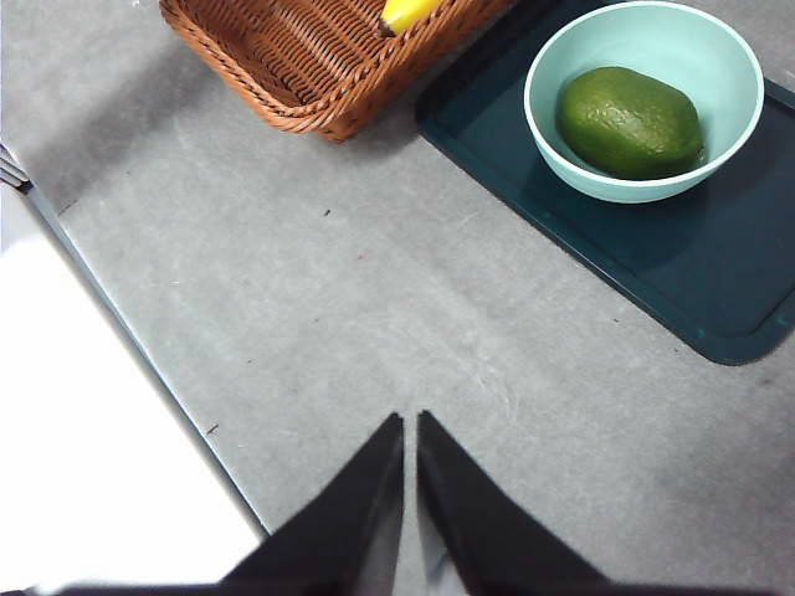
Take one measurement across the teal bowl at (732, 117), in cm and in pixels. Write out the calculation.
Real size ~ 12.0 cm
Edges: (540, 150), (748, 45)
Size in pixels = sqrt((748 - 540)**2 + (150 - 45)**2) = 233 px
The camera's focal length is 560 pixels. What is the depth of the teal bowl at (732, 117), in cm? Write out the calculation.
Depth = focal length * real size / size in pixels = 560 * 12.0 / 233 = 28.8 cm
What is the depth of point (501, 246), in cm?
34.9
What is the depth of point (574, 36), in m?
0.325
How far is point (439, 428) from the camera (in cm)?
11.2
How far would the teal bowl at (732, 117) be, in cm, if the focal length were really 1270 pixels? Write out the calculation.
Depth = focal length * real size / size in pixels = 1270 * 12.0 / 233 = 65.4 cm
